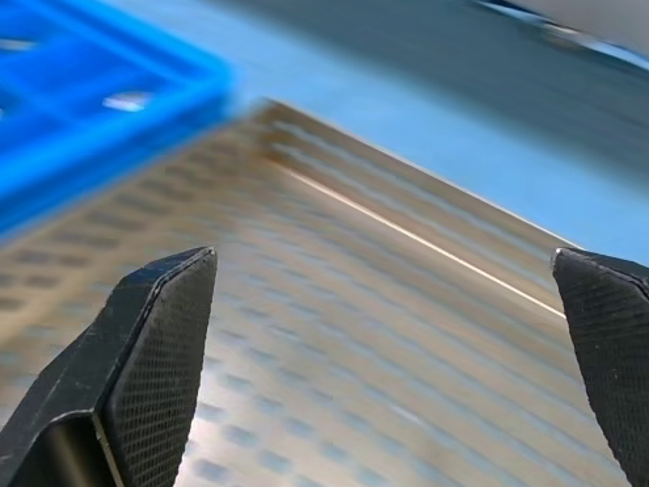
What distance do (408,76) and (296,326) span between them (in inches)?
10.90

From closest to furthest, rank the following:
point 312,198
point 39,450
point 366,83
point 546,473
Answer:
point 39,450 → point 546,473 → point 312,198 → point 366,83

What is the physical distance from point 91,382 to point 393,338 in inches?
7.13

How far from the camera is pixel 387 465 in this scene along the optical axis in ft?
0.621

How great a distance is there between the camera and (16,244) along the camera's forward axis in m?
0.186

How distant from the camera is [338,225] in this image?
0.907 feet

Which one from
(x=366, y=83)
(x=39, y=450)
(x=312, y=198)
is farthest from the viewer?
(x=366, y=83)

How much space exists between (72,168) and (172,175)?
0.188 ft

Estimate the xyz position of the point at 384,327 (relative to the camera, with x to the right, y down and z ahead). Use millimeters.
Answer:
(27, 37, 233)

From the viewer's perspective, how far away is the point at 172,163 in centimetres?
24.7

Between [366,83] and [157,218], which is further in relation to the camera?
[366,83]

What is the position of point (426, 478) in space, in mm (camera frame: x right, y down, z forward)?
(37, 84, 188)

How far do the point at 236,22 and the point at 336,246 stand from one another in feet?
0.924

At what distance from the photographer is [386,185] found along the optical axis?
0.922 feet

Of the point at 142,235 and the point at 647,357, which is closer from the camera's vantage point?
the point at 647,357

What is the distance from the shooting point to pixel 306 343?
0.221 metres

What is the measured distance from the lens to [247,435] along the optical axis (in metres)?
0.188

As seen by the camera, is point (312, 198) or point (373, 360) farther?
point (312, 198)

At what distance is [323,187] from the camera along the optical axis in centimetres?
29.6

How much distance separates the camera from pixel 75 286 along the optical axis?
214 mm

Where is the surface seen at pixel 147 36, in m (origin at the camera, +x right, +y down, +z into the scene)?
(-0.102, -0.120, 0.290)

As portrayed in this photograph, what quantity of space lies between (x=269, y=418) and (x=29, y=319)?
100 millimetres

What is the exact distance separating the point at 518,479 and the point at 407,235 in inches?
5.07
